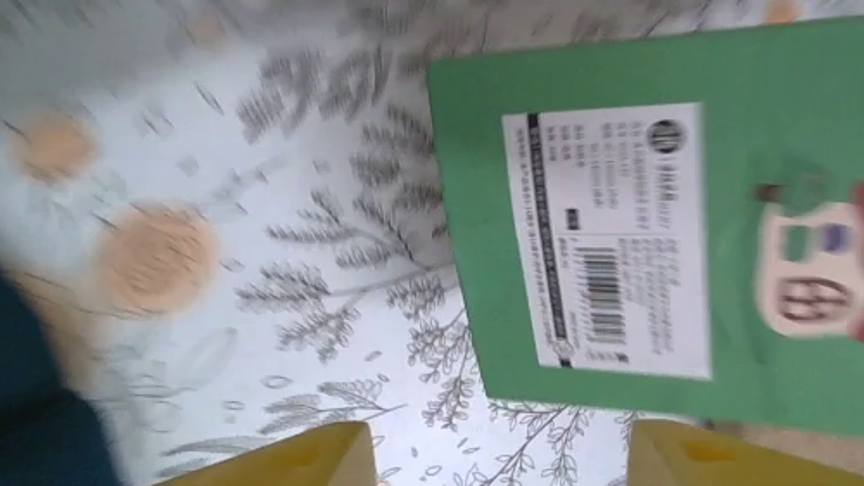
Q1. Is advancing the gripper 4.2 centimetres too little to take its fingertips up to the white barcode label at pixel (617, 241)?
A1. Yes.

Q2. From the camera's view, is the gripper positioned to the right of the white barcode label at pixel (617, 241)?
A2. No.

